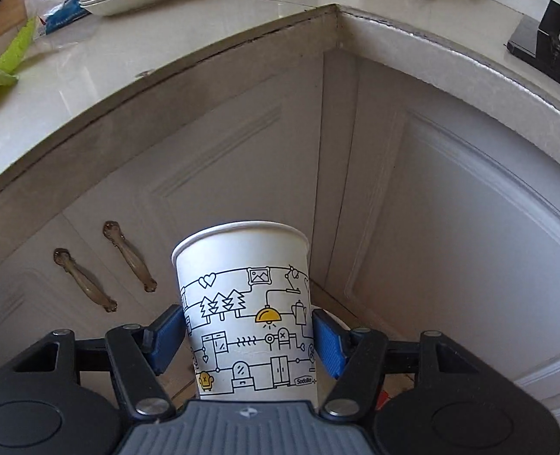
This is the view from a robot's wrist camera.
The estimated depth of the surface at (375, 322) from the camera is 30.6 inches.
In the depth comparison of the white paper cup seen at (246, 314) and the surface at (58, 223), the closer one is the white paper cup seen at (246, 314).
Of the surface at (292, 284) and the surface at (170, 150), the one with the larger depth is the surface at (170, 150).
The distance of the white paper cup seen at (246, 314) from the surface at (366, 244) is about 21.0 inches.
